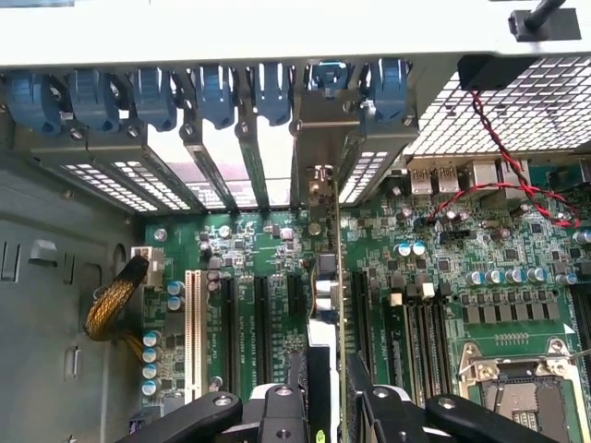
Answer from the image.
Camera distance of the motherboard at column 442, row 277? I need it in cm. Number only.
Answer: 23.5
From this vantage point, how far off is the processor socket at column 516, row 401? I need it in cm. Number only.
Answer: 21.9
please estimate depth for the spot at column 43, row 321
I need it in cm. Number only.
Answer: 14.6
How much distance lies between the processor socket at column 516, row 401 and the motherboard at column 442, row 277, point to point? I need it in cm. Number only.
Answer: 8.6
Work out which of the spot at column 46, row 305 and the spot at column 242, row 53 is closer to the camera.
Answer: spot at column 242, row 53
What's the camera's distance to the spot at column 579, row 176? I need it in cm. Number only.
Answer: 22.9
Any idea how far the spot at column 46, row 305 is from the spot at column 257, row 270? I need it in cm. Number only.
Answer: 11.5
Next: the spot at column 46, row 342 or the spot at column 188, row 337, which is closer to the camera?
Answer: spot at column 46, row 342
